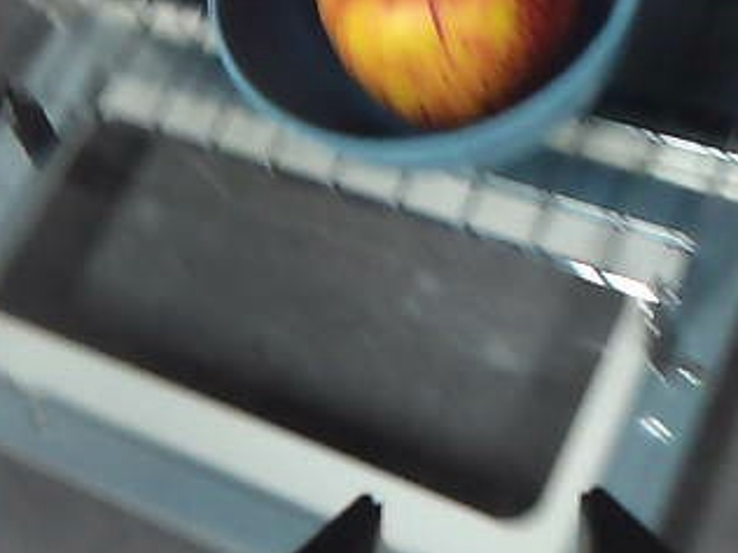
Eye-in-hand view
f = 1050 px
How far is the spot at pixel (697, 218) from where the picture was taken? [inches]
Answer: About 13.0 in.
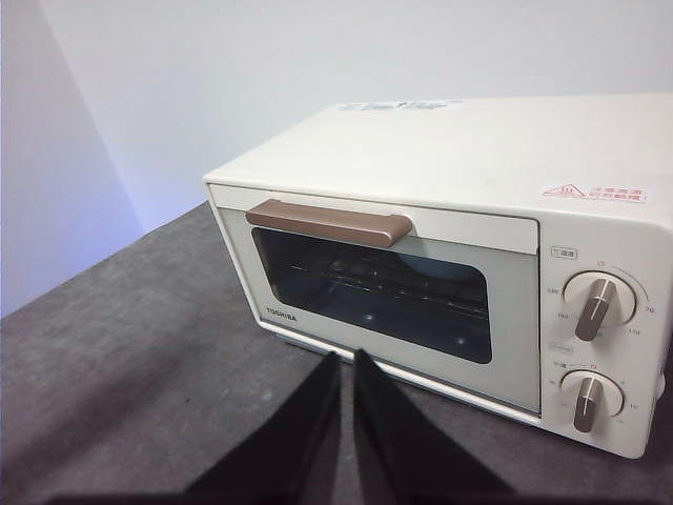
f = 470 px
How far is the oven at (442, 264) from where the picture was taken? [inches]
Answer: About 12.5 in.
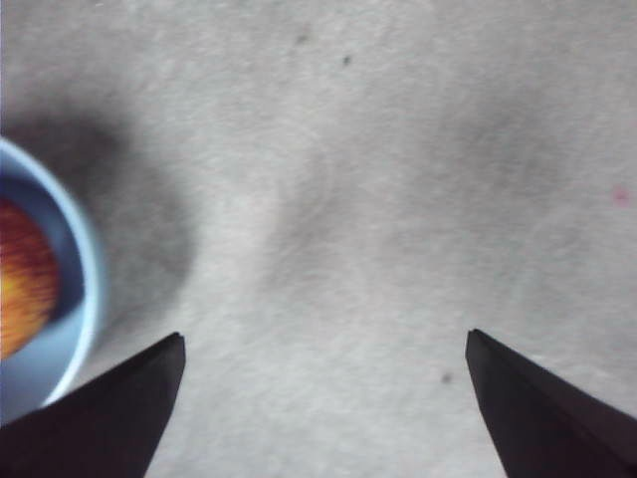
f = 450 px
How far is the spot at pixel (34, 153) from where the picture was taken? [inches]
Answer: About 8.1 in.
